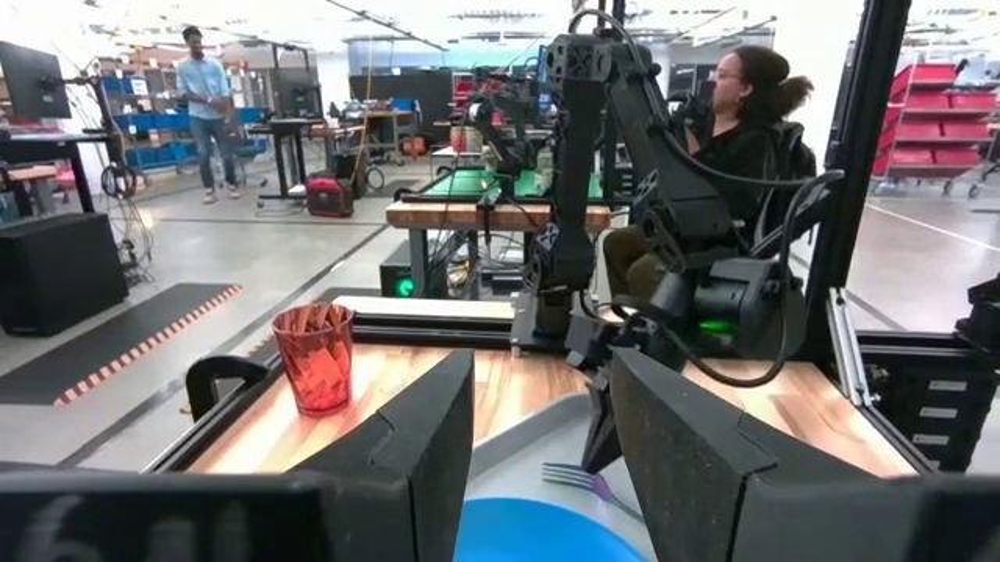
Getting the TCP in line with the fork takes 53 millimeters to the right and 294 millimeters down.
Projected onto the approach axis, the distance from the fingertips to the fork comes to 311 millimeters.
